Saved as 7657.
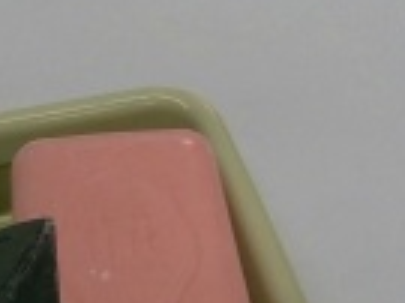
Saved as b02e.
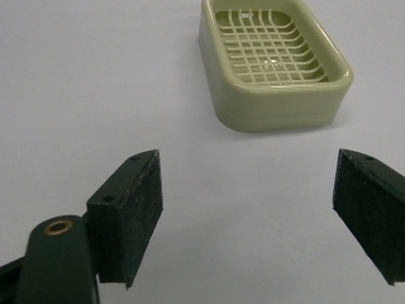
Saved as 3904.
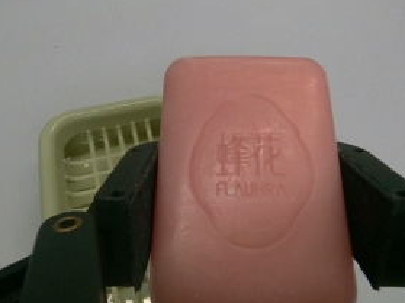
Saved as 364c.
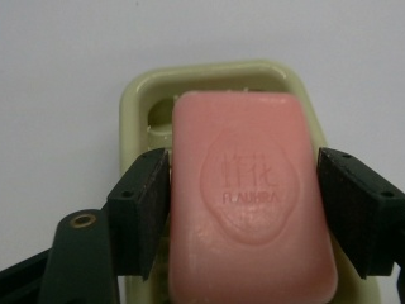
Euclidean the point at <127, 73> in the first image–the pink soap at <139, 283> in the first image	12.5 centimetres
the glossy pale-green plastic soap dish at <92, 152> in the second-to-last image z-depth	18.9 centimetres
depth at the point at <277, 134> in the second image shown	17.6 centimetres
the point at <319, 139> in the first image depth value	23.5 centimetres
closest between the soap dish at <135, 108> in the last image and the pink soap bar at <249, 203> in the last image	the pink soap bar
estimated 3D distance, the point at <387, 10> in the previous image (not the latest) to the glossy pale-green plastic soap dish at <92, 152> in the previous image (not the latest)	30.9 centimetres
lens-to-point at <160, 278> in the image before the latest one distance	7.2 centimetres
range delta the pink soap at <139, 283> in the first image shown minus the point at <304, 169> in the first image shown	-8.3 centimetres
